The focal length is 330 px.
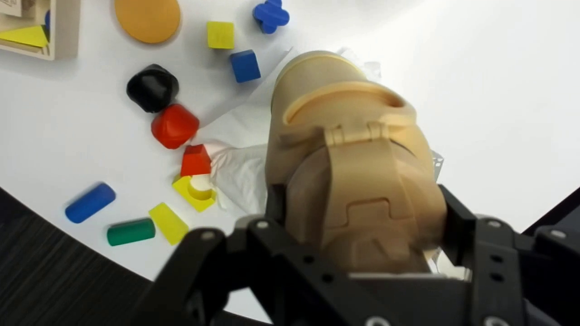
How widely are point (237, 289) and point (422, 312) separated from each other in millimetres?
64

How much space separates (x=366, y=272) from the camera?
11.4 centimetres

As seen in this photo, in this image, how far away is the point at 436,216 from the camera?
13.3cm

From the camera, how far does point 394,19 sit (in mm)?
467

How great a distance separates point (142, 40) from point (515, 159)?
2.087 feet

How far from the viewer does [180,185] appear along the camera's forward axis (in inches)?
18.66

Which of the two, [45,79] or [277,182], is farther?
[45,79]

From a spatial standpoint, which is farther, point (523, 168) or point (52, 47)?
point (523, 168)

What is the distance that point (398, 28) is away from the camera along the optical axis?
47.2cm

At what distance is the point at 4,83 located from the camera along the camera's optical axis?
415 mm

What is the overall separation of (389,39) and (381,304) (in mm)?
468

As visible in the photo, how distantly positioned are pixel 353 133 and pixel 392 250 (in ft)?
0.146

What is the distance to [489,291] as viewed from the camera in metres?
0.080

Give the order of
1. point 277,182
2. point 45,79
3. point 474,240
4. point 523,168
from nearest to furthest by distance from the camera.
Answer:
point 474,240 < point 277,182 < point 45,79 < point 523,168

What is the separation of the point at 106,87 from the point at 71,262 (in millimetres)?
1288

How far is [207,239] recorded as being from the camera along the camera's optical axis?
0.111 meters

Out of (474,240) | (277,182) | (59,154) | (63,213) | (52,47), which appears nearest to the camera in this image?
(474,240)

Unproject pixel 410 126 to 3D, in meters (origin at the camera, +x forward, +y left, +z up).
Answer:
(0.144, -0.051, 0.016)

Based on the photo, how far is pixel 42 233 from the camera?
4.342 feet

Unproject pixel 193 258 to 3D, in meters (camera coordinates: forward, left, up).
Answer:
(0.101, 0.030, -0.029)

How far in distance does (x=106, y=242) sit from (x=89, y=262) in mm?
1101

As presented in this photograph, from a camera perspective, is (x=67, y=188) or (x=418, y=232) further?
(x=67, y=188)

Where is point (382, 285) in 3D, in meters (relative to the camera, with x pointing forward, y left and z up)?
(0.093, -0.025, -0.034)
